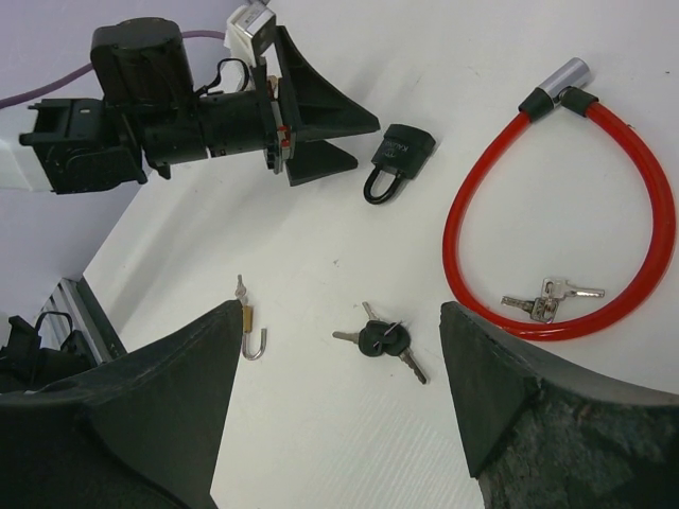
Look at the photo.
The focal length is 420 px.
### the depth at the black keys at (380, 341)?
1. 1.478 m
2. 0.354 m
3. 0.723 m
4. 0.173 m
2

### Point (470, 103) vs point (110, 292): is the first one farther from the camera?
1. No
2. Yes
1

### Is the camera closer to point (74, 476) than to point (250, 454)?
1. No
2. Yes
2

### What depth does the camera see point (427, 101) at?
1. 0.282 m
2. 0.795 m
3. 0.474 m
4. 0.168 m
3

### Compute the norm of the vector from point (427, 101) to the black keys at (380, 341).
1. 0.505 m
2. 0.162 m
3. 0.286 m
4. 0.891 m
3

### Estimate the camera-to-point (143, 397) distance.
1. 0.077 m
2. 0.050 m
1

